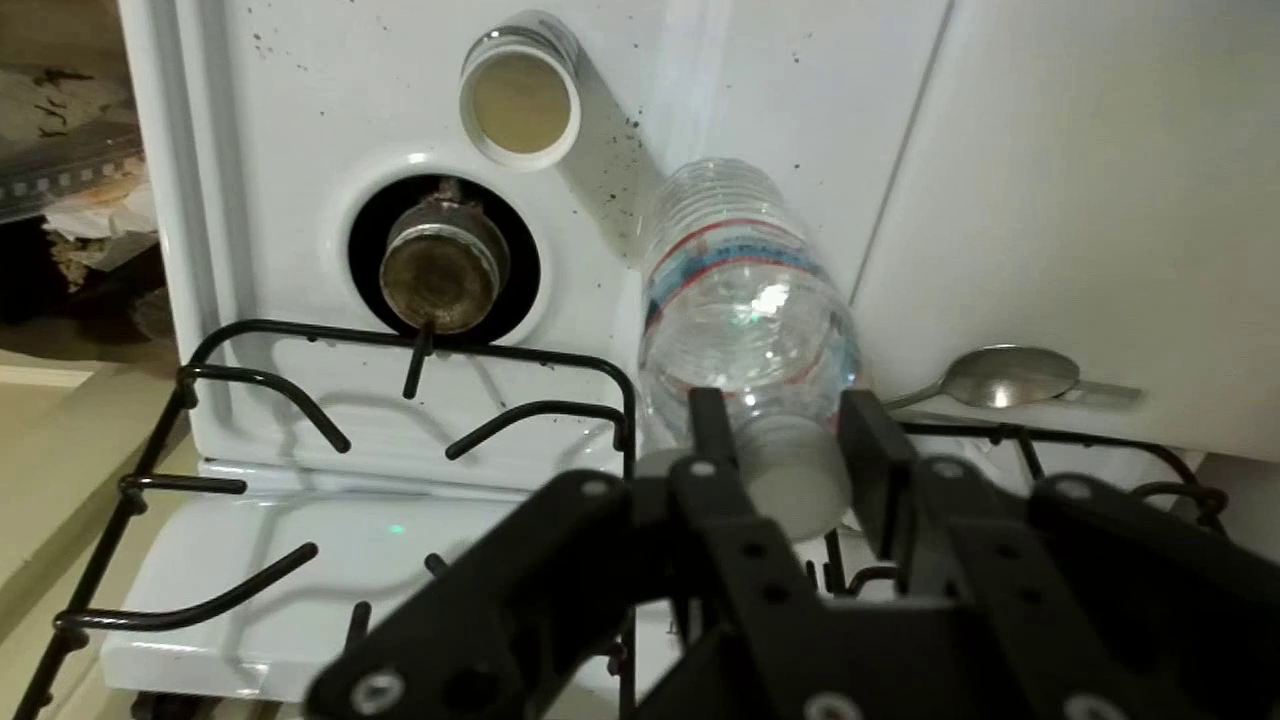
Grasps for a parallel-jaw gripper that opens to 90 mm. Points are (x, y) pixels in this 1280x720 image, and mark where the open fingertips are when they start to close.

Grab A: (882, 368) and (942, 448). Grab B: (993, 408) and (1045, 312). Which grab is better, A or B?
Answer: B

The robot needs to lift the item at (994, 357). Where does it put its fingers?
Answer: [[966, 306], [1047, 402]]

